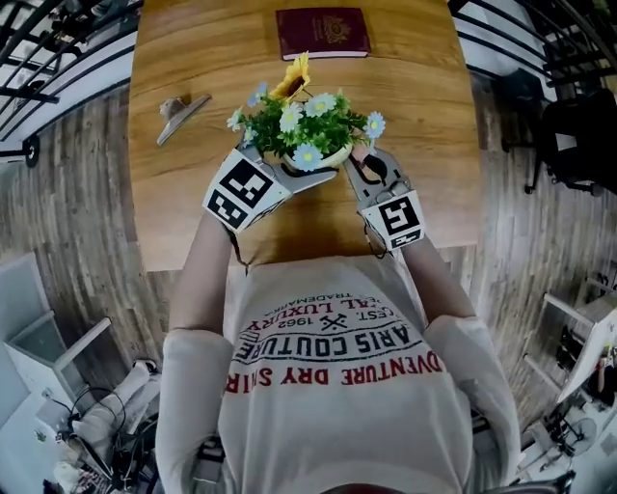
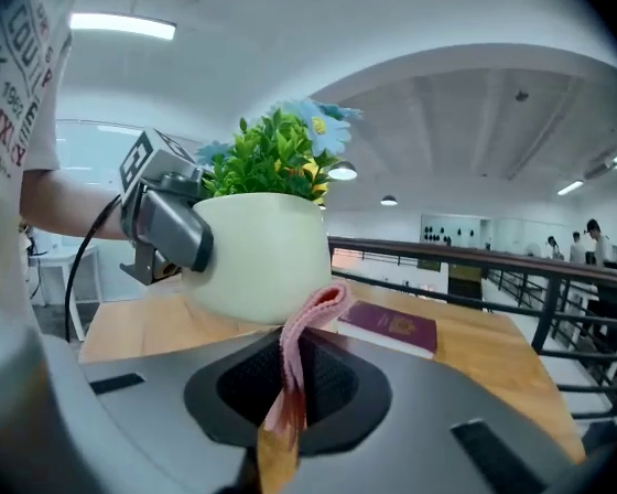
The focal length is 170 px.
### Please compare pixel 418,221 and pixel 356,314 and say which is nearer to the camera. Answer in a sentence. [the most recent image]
Weighing pixel 418,221 against pixel 356,314 for camera distance, the nearer is pixel 356,314.

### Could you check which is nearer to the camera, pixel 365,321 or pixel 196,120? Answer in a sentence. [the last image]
When pixel 365,321 and pixel 196,120 are compared by distance to the camera, the closer is pixel 365,321.

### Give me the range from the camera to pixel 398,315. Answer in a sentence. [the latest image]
Pixel 398,315 has a depth from the camera of 15.8 inches.

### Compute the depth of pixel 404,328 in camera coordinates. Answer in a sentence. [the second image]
The distance between the lens and pixel 404,328 is 13.2 inches.

